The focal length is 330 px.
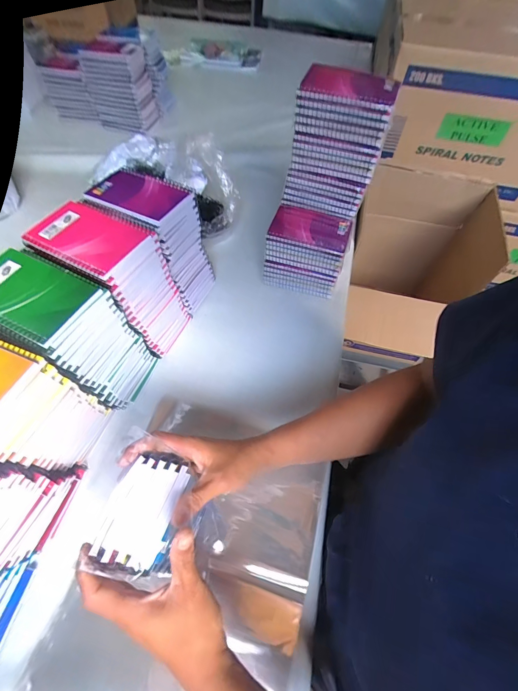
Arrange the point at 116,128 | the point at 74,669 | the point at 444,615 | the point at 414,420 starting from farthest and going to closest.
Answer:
the point at 116,128
the point at 74,669
the point at 414,420
the point at 444,615

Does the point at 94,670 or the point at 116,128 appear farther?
the point at 116,128

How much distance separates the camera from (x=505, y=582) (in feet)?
0.54

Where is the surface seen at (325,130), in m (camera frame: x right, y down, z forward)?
(0.096, -0.307, 0.466)

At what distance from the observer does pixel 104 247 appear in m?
0.38

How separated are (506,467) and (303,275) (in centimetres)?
44.7

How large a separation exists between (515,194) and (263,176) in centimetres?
61.3

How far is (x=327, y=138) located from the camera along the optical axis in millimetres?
476

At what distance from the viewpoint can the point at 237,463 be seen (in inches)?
12.81

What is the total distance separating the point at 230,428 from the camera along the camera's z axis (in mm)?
477

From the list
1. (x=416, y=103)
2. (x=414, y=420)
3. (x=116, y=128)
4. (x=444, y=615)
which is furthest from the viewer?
(x=116, y=128)

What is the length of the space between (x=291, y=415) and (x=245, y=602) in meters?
0.24

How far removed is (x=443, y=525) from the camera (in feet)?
0.67

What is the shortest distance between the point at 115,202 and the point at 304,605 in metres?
0.55

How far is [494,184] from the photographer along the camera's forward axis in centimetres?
75.8

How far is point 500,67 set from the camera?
607 millimetres

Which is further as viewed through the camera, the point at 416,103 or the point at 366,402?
the point at 416,103

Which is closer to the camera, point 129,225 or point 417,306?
point 129,225

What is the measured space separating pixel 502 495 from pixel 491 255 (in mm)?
1045

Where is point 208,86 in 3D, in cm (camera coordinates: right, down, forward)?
(-18.1, -92.5, 116.6)

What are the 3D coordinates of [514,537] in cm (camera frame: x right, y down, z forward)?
(13.0, 9.8, 16.6)

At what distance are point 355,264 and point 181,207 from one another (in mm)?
788

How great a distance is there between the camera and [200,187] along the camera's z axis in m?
0.69
